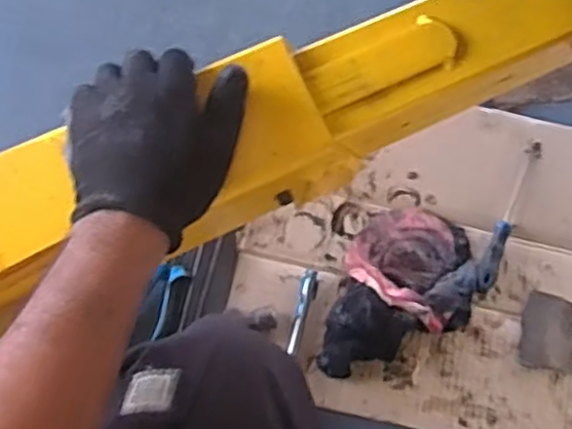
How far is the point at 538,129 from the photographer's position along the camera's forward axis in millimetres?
973

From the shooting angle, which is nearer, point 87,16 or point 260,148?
point 260,148

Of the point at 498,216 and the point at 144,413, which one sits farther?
the point at 498,216

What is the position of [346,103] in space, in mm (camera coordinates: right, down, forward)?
(45, -83, 529)

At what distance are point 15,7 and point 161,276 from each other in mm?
458

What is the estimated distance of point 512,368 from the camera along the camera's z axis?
2.988 feet

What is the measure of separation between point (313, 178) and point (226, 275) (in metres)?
0.402

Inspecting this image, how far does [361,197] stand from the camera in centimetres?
95.8

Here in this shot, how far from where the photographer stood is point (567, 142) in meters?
0.971

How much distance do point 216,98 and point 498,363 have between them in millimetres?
595

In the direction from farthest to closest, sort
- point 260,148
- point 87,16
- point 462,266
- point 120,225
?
1. point 87,16
2. point 462,266
3. point 260,148
4. point 120,225

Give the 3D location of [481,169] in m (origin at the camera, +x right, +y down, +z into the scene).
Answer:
(0.261, -0.060, 0.959)

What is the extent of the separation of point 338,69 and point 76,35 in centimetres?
62.0

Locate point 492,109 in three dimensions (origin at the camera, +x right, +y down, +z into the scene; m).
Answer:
(0.289, -0.147, 1.006)

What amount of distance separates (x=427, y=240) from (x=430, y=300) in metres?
0.079

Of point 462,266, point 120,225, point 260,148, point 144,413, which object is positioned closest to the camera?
point 120,225

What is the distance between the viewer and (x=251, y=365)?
0.624 metres

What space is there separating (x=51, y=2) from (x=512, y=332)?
2.579 ft

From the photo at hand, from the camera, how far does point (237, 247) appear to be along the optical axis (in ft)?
3.023

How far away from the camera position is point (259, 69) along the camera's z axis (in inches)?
20.01

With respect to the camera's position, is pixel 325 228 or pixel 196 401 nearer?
pixel 196 401

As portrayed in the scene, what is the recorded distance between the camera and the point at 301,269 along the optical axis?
3.019 feet

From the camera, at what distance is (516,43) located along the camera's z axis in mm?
562
